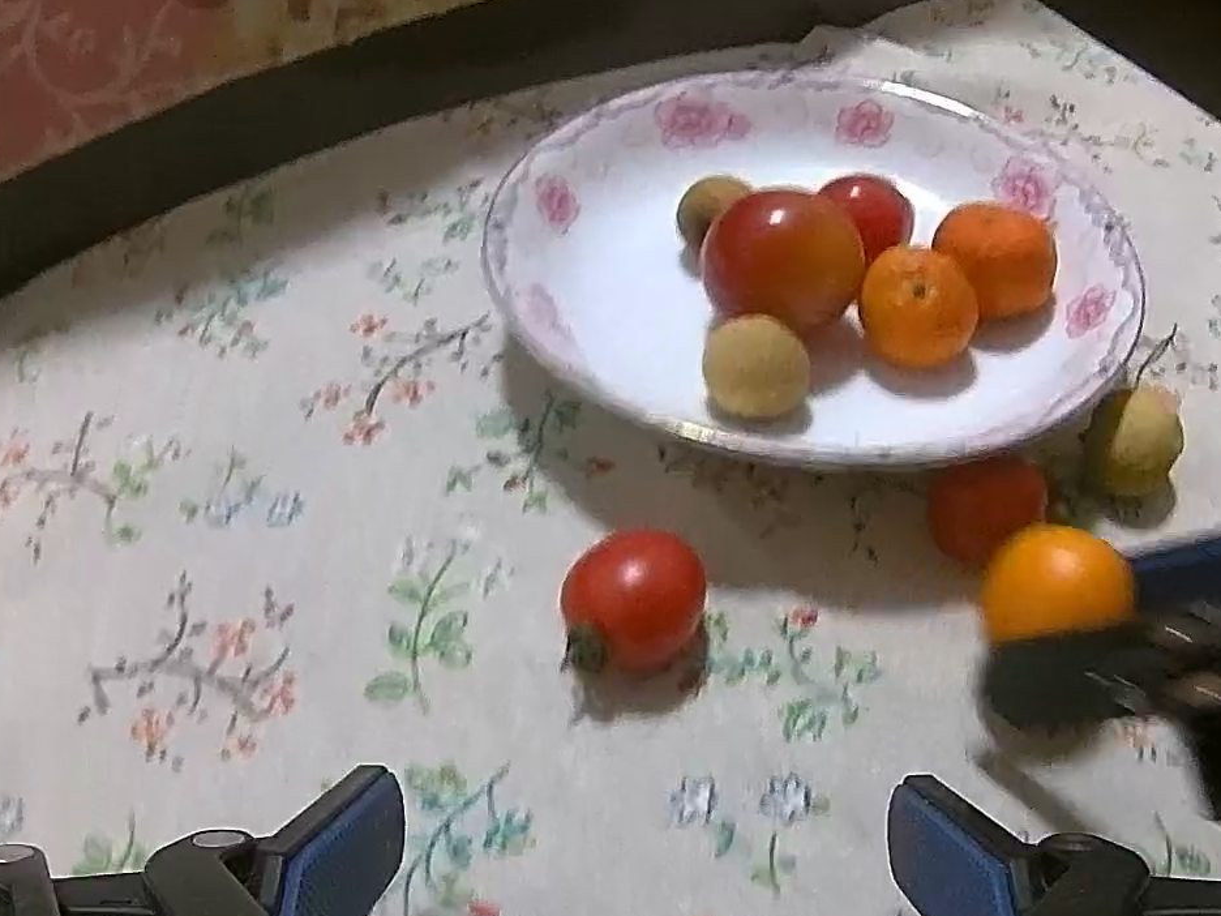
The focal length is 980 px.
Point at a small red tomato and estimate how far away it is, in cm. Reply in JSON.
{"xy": [637, 586], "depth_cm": 19.3}
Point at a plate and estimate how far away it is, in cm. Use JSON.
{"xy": [592, 281], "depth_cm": 26.6}
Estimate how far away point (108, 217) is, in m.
0.295
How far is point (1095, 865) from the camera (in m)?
0.096
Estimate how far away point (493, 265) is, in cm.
23.6
